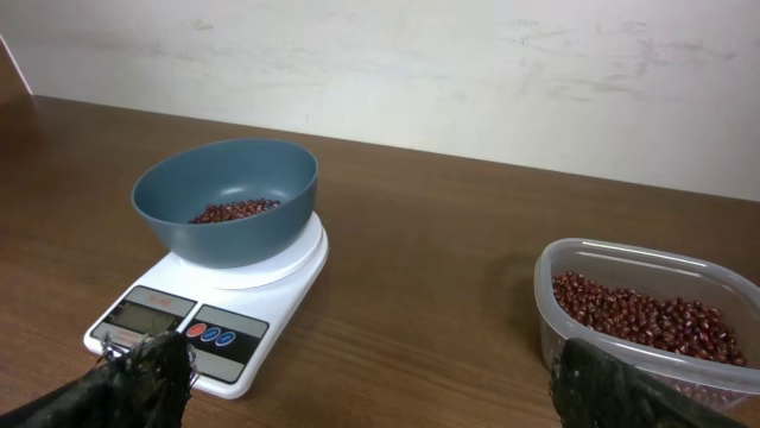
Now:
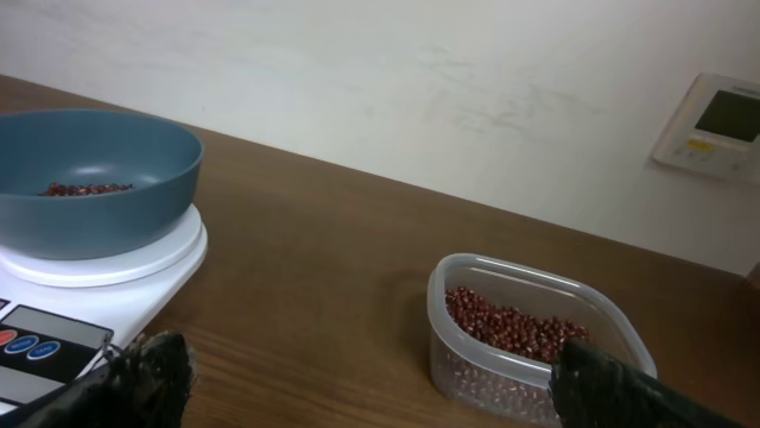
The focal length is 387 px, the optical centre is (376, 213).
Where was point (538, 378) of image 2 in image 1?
[657, 365]
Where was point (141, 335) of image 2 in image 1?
[288, 326]
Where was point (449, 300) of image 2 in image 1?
[557, 285]
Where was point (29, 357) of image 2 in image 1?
[216, 344]
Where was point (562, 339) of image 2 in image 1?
[688, 322]
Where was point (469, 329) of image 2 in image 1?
[580, 314]
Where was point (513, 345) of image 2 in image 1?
[630, 329]
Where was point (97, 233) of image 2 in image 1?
[249, 246]
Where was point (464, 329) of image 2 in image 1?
[575, 316]
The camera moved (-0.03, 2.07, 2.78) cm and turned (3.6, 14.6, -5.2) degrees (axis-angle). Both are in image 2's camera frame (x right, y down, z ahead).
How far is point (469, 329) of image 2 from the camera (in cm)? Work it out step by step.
Same point in image 1: (580, 314)
Lens distortion: small
Corrected for the turn = (580, 314) rotated by (-3.6, -14.6, 5.2) degrees = (459, 343)
Disparity in y = 343 - 329 = 14 px
Pixels from centre = 343 - 213 = 130 px
Depth = (focal length * move down - pixels from centre * move ahead) / disparity = (387 * 2.07 - 130 * 2.78) / 14 = (801.09 - 361.4) / 14 = 439.69 / 14 = 31.4 cm
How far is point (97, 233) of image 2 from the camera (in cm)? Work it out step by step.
Same point in image 1: (249, 246)
Lens distortion: small
Corrected for the turn = (249, 246) rotated by (-3.6, -14.6, 5.2) degrees = (121, 259)
Disparity in y = 259 - 233 = 26 px
Pixels from centre = 259 - 213 = 46 px
Depth = (focal length * move down - pixels from centre * move ahead) / disparity = (387 * 2.07 - 46 * 2.78) / 26 = (801.09 - 127.88) / 26 = 673.21 / 26 = 25.9 cm
